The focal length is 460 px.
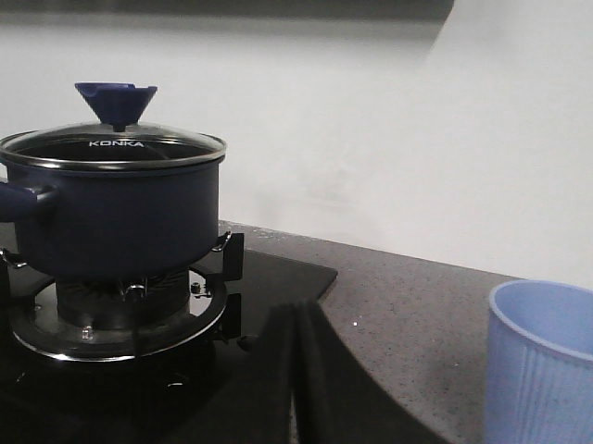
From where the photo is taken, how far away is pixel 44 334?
0.35 m

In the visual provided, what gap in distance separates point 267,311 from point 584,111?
0.38 m

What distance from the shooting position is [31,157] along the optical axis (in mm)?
303

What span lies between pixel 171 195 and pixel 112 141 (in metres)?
0.06

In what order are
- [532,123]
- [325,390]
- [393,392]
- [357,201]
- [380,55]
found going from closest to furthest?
[325,390], [393,392], [532,123], [380,55], [357,201]

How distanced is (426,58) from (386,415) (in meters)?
0.51

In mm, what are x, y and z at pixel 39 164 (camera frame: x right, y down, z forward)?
(-165, -31, 299)

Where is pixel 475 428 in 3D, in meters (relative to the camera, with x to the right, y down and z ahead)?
(0.120, 0.144, 0.305)

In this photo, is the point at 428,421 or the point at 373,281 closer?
the point at 428,421

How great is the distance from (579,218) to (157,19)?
562 millimetres

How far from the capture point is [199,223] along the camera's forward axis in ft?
1.18

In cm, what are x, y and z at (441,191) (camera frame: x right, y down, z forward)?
(17.4, -2.4, 53.9)

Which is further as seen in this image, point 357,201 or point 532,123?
point 357,201

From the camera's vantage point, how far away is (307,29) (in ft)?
1.79

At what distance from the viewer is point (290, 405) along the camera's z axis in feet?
0.22

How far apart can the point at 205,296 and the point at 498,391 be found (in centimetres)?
26.3

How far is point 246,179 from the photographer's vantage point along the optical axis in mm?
627

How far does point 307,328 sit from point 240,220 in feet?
1.86

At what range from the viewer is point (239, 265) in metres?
0.45

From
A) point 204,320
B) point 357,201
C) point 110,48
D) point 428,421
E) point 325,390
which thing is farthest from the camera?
point 110,48

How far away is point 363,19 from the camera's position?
52.3 cm

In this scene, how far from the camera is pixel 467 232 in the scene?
542mm

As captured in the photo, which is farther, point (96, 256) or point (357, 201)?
point (357, 201)
